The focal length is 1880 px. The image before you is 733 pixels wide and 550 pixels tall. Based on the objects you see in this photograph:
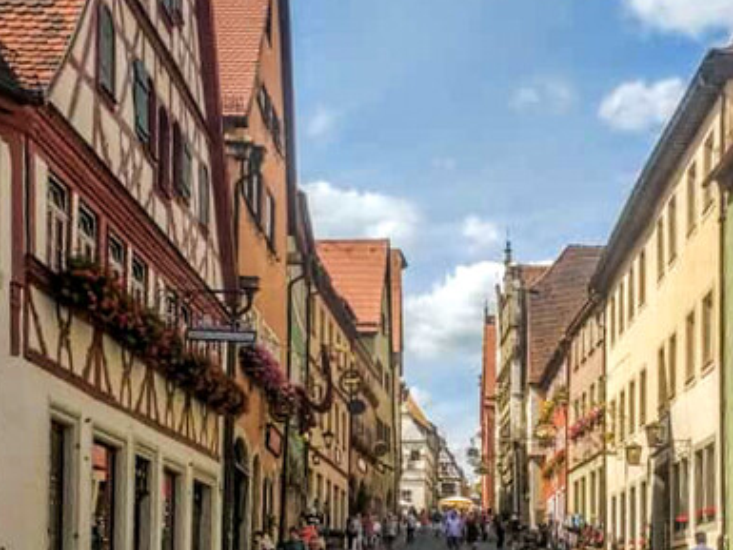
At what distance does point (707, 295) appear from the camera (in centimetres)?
3335

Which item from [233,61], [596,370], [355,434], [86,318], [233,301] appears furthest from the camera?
[355,434]

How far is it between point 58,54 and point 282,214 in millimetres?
22479

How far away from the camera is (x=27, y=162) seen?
18869 mm

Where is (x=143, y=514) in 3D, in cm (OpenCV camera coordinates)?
(-305, 328, 2575)

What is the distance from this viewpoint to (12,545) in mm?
18508

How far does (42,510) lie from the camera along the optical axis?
63.9ft

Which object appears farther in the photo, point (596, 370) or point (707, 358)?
point (596, 370)

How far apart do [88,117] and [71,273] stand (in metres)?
2.24

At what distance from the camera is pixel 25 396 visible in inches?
743

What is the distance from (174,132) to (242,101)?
7.75 meters

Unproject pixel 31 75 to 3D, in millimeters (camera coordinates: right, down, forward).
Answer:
(-3386, -2021, 18968)

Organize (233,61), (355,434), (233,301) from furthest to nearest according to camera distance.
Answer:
(355,434) → (233,61) → (233,301)

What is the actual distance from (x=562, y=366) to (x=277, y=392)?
3471 cm

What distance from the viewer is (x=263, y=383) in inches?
1402

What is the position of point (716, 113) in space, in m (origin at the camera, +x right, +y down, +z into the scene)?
(6.04, -2.79, 32.22)

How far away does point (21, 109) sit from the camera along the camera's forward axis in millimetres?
18566

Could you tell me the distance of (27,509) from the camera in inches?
747

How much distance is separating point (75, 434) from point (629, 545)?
25830 mm

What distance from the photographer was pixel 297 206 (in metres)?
46.2

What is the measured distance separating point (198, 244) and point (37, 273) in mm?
10461

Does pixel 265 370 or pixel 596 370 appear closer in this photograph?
pixel 265 370
